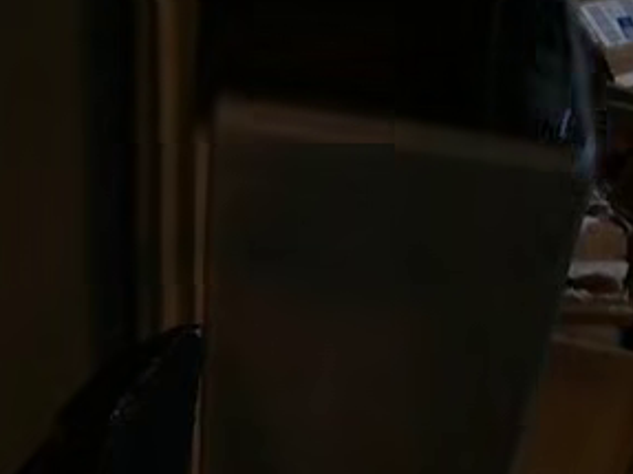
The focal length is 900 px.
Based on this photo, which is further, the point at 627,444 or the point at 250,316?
the point at 627,444

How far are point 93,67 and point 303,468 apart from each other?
63 millimetres

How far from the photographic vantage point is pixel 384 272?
11.3 cm

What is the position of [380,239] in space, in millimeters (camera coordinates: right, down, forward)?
(8, 0, 111)

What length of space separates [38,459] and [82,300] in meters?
0.059

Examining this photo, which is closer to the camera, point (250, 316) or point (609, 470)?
point (250, 316)

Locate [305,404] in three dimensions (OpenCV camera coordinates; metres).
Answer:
(-0.001, 0.023, 0.126)

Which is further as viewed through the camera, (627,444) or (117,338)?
(627,444)

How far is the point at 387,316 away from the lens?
0.383 feet

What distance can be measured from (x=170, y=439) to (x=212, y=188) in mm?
30

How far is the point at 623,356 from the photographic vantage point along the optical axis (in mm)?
887

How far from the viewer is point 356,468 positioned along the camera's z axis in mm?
131

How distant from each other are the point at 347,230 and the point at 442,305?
0.016m

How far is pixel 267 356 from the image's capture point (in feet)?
0.400

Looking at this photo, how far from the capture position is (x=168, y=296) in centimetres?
13.3

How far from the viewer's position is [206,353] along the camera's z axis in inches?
4.59

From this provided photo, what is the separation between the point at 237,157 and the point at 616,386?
87.1 cm

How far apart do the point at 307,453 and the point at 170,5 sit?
0.212 ft

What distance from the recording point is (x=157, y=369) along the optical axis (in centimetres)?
9.4

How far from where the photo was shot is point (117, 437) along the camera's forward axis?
83 mm

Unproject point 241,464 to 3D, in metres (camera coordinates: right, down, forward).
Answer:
(-0.011, 0.033, 0.132)
